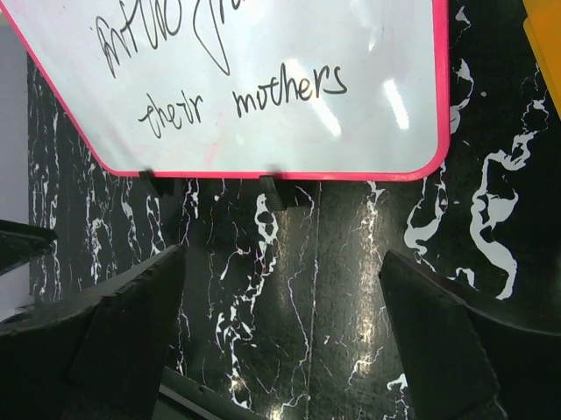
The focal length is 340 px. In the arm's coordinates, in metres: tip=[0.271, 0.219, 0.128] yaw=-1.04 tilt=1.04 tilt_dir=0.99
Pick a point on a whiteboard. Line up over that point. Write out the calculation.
Whiteboard: pixel (304, 89)
Going straight down, the gripper lands at: (379, 242)
Offset right in the image ≈ -0.022 m
Offset up in the image ≈ 0.095 m
Image right, in the arm's axes = (cos(yaw), sin(yaw)) = (cos(-1.04), sin(-1.04)) = (0.506, -0.862)
Image up, in the arm's axes = (-sin(yaw), cos(yaw)) = (0.862, 0.506)
Move = offset right × image right + offset up × image up = -0.022 × (0.506, -0.862) + 0.095 × (0.862, 0.506) = (0.071, 0.067) m
Goal = tip + move = (0.271, 0.219) + (0.071, 0.067) = (0.342, 0.286) m
Distance to move = √(0.071² + 0.067²) = 0.098 m
Lined up already (within 0.02 m)? 0.098 ≥ 0.02, so no
